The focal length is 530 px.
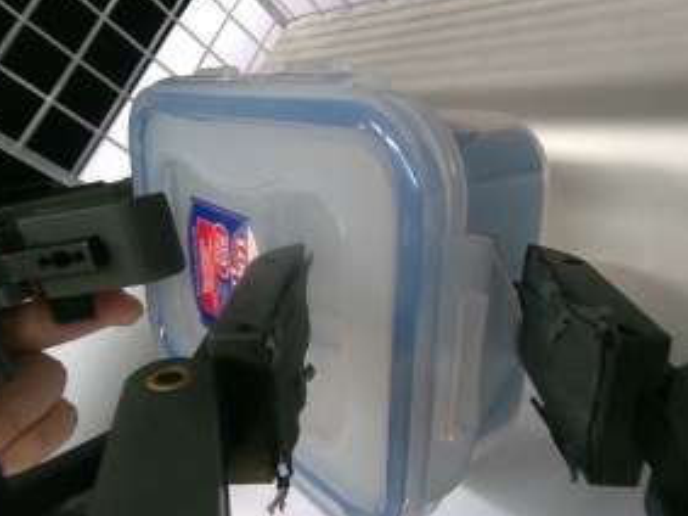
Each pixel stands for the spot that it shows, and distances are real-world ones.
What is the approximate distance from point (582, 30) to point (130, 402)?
18.7 centimetres

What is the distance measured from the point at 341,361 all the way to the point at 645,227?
9.2 cm

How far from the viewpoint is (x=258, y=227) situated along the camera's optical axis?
0.127 meters

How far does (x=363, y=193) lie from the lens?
0.088 metres

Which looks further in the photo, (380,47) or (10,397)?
(380,47)

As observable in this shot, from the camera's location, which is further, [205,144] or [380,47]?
[380,47]

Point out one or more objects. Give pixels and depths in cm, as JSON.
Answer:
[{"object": "container", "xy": [334, 276], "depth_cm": 9.7}]

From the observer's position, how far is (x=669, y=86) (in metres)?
0.150

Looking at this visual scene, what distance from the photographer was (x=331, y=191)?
9.5cm

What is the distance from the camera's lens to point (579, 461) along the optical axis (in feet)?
0.253

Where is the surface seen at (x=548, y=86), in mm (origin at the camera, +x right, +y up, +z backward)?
(70, 59, -179)

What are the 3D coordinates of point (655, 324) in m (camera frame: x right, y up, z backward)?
(0.043, -0.009, -0.071)

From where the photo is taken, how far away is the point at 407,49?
0.240 meters

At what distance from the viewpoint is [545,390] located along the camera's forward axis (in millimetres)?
89

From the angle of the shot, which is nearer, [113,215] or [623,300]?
[623,300]

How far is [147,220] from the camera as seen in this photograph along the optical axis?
0.467 feet

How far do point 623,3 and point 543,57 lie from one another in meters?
0.029

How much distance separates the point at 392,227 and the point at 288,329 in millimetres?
23
